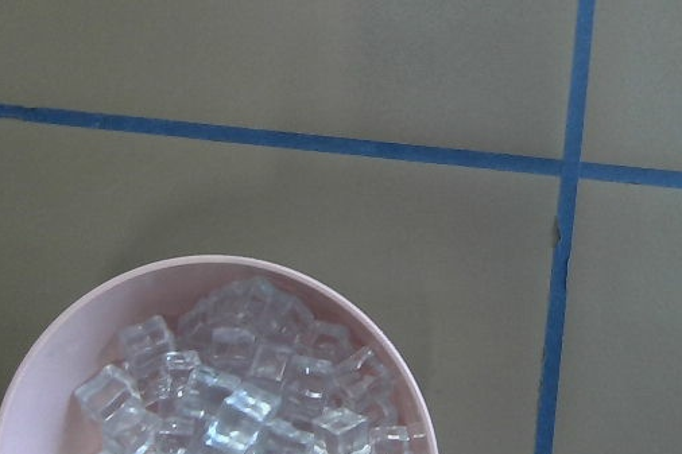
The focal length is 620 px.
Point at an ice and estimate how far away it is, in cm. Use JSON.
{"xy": [111, 388], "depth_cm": 32.9}
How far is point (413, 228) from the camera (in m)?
0.373
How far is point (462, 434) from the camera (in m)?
0.364
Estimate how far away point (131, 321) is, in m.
0.327
